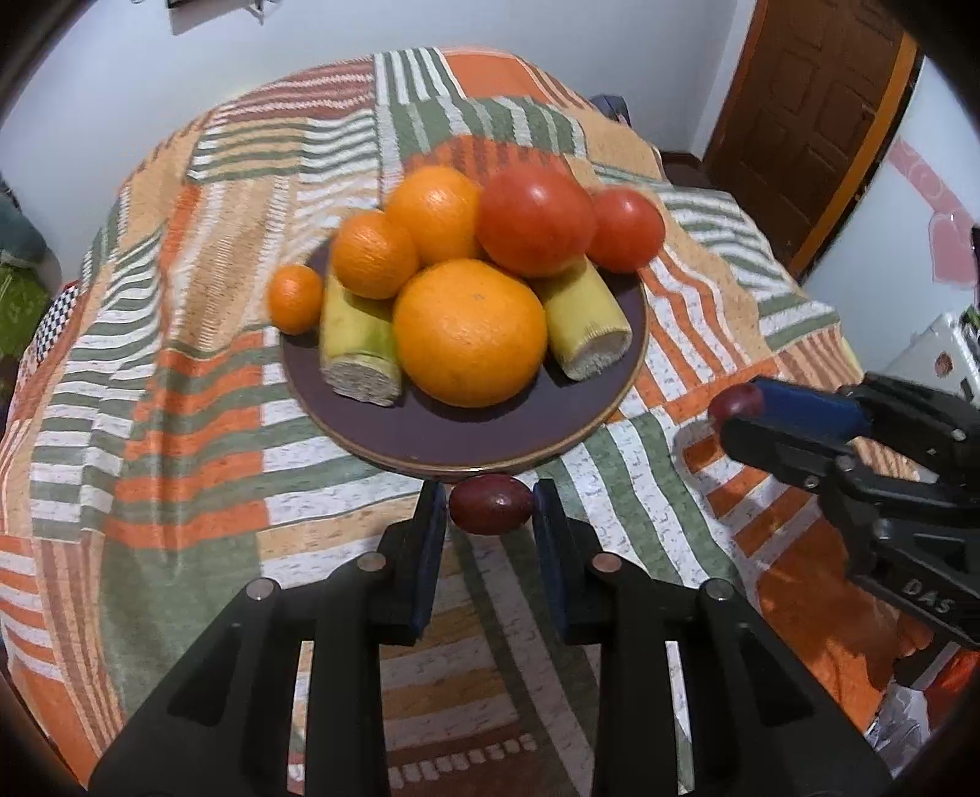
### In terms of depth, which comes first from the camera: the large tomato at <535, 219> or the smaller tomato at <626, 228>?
the large tomato

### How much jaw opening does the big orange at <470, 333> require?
6.3 cm

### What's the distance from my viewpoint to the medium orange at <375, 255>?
13.2 cm

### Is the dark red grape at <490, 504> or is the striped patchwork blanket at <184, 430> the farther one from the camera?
the striped patchwork blanket

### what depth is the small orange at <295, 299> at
15.2 cm

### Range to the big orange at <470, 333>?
13.3 cm

